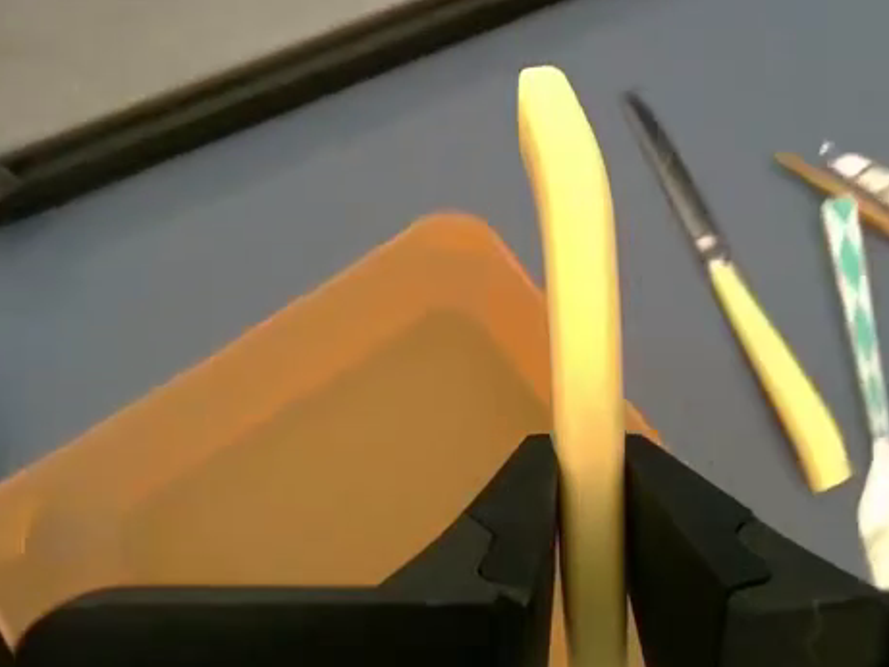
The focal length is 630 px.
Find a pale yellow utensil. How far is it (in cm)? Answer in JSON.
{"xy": [565, 288], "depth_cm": 9.7}
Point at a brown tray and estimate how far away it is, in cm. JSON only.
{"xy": [288, 442], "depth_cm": 25.1}
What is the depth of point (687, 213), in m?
0.30
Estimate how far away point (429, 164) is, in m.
0.30
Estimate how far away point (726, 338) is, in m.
0.29
